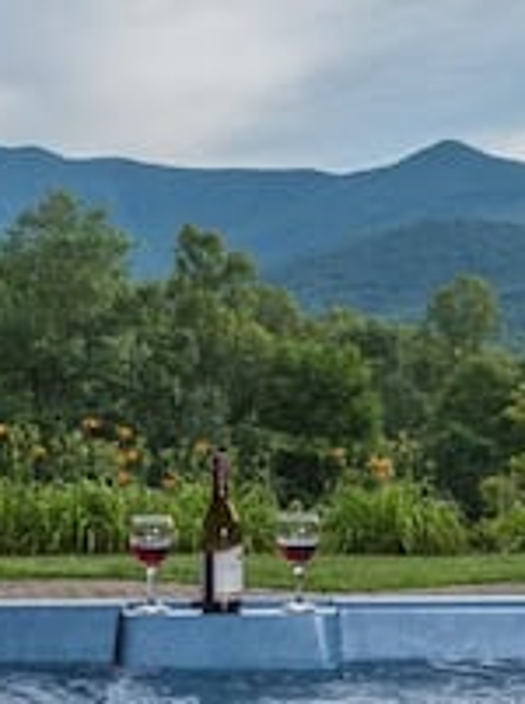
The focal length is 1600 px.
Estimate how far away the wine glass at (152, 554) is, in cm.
303.5
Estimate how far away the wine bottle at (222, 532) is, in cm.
311.1
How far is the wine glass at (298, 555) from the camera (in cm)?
304.9
